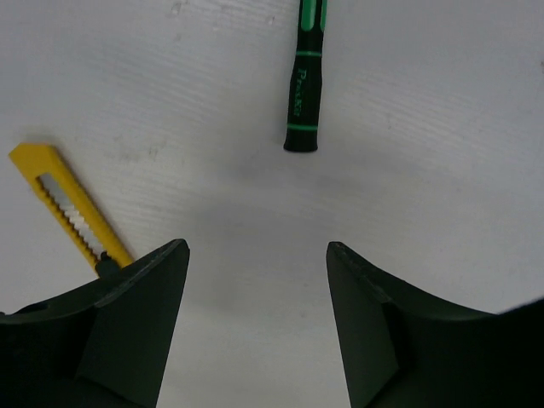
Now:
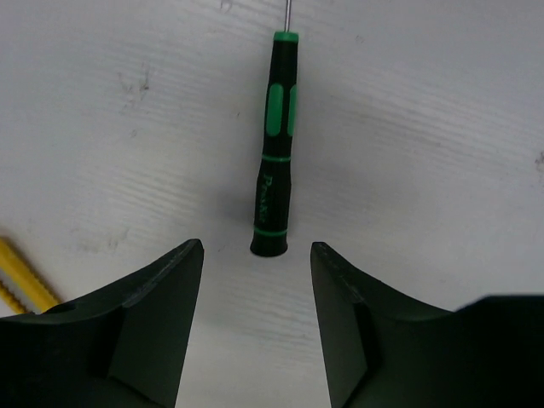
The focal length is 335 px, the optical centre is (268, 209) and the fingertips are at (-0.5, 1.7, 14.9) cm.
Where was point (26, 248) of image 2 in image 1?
[72, 157]
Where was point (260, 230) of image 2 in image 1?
[294, 125]
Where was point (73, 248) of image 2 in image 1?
[116, 157]
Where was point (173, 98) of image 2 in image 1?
out of view
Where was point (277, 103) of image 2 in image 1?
out of view
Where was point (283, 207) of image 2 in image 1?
[315, 103]
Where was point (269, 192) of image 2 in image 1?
[303, 85]
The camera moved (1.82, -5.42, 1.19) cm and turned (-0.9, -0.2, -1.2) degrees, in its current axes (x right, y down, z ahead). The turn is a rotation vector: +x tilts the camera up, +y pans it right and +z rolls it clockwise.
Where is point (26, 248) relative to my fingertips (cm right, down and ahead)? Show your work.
Match in image 1: (72, 157)
Lens distortion: small
With the camera's turn undone = (72, 157) rotated by (0.9, 0.2, 1.2) degrees = (74, 148)
Shift in y = 148 − 248 = -100 px
Pixels from centre = 148 − 209 = -61 px
Depth = (focal length × move down − pixels from centre × move ahead) / shift = (335 × (-5.42) − (-61) × 1.19) / (-100) = (-1815.7 − (-72.59)) / (-100) = -1743.11 / (-100) = 17.4 cm
Right of the camera ≈ -12.7 cm
Down from the camera ≈ 2.0 cm
Offset = (right, down, depth) − fingertips = (-12.7, 2.0, 17.4) − (-0.5, 1.7, 14.9) = (-12.2, 0.3, 2.5) cm
Between the fingers? no
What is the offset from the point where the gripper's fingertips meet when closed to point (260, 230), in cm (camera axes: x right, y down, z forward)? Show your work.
Match in image 1: (294, 125)
Lens distortion: small
With the camera's turn undone = (294, 125) rotated by (0.9, 0.2, 1.2) degrees = (297, 120)
Shift in y = 120 − 230 = -110 px
Pixels from centre = 120 − 209 = -89 px
Depth = (focal length × move down − pixels from centre × move ahead) / shift = (335 × (-5.42) − (-89) × 1.19) / (-110) = (-1815.7 − (-105.91)) / (-110) = -1709.79 / (-110) = 15.5 cm
Right of the camera = (x − centre x) × depth / focal length = (260 − 268) × 15.5 / 335 = -0.4 cm
Down from the camera = (y − centre y) × depth / focal length = (230 − 209) × 15.5 / 335 = 1.0 cm
Offset = (right, down, depth) − fingertips = (-0.4, 1.0, 15.5) − (-0.5, 1.7, 14.9) = (0.1, -0.7, 0.6) cm
Between the fingers? maybe
